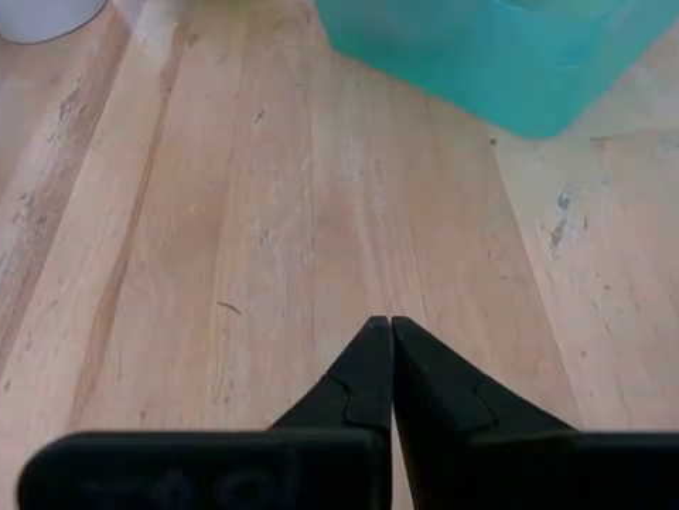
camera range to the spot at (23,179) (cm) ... 27.6
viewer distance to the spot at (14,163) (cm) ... 28.6
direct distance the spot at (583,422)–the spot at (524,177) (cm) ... 11.4
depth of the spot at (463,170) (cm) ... 22.8
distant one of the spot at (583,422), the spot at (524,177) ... spot at (524,177)
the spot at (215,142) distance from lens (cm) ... 26.8
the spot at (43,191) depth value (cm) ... 26.7
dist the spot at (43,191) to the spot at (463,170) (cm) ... 23.7
